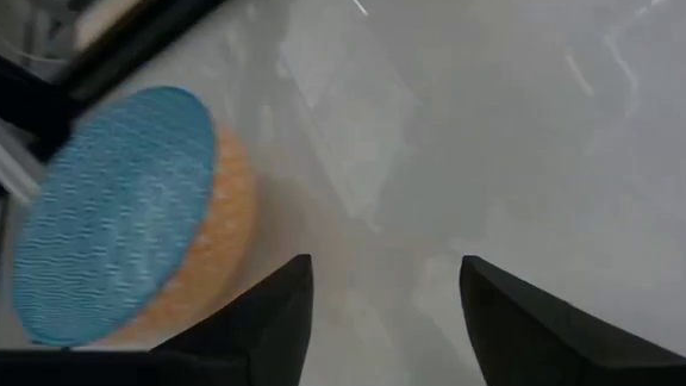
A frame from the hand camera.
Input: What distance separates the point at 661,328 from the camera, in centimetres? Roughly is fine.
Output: 12cm.
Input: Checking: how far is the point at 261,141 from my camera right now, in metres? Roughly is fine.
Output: 0.24m.
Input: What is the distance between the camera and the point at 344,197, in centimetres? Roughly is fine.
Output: 19cm.
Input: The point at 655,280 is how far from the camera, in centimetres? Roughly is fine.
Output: 13cm.
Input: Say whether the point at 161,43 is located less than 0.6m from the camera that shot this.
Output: Yes.
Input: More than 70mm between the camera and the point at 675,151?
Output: Yes.
